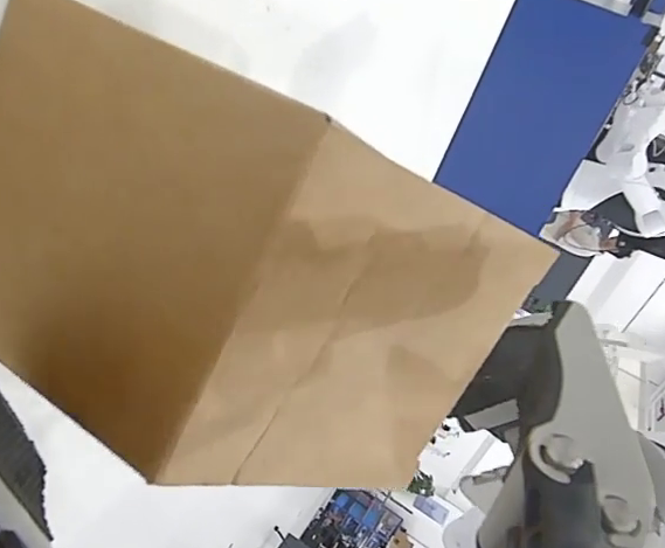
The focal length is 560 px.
Depth estimate for pixel (213, 436), please.
[A] 6.0 centimeters [B] 11.5 centimeters
[B] 11.5 centimeters
Tell me if pixel (274, 344) is farther away than pixel (643, 132).
[A] No [B] Yes
[A] No
Let me know the depth of pixel (359, 231).
[A] 6.3 centimeters [B] 3.4 centimeters [C] 11.7 centimeters
[C] 11.7 centimeters
How far away from the viewer does pixel (113, 425) sit?
[A] 17.3 centimeters [B] 11.3 centimeters [C] 26.6 centimeters
[B] 11.3 centimeters
